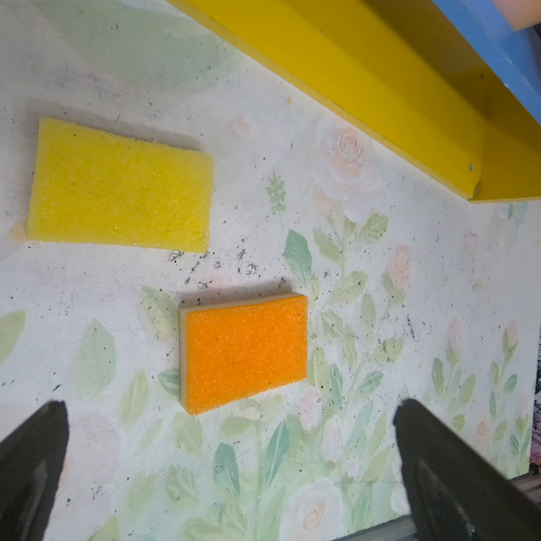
Sorting the image centre and the yellow sponge at (117, 189) by x descending, which comes first, the object or the centre? Answer: The centre
Trimming a strip off just one side edge, which side, left or right, would you crop to cut out the yellow sponge at (117, 189) but keep the orange sponge at (243, 342)? Answer: Left
